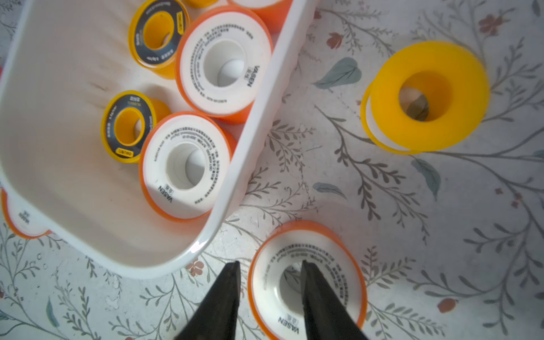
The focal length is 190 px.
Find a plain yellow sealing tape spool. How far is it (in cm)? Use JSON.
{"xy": [435, 67], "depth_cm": 10.7}
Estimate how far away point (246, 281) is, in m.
0.149
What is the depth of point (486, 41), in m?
0.124
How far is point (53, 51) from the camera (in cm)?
12.2
